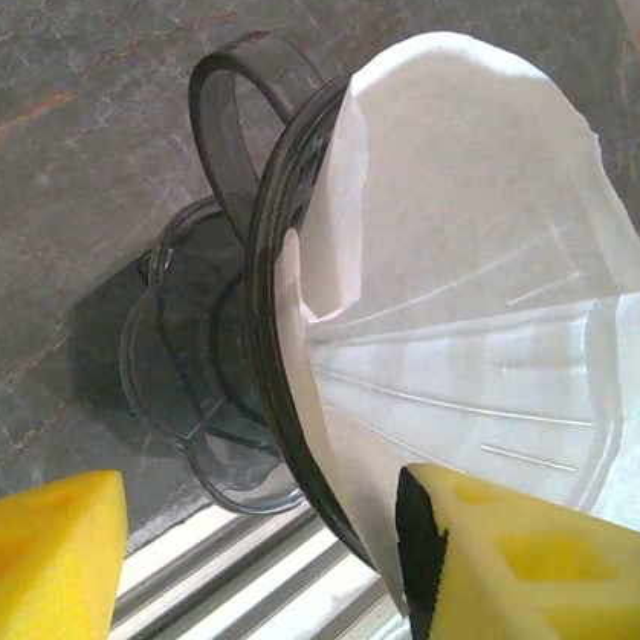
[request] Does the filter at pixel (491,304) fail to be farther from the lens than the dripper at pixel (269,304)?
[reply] no
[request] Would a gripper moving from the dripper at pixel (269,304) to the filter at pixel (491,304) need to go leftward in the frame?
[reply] no
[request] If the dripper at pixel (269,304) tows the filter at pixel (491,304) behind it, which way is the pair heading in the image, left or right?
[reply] left
